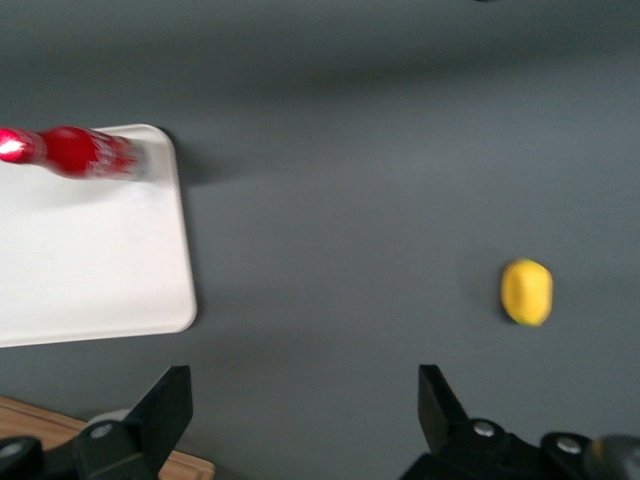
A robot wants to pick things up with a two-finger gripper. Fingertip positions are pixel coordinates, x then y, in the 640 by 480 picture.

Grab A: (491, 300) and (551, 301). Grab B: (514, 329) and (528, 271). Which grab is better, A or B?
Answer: A

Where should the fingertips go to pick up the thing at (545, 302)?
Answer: [[492, 292], [550, 287]]

